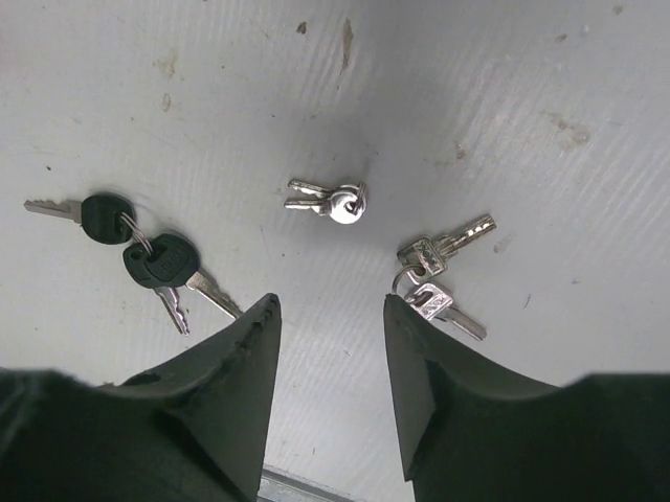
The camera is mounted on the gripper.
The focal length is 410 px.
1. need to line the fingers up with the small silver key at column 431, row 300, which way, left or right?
Right.
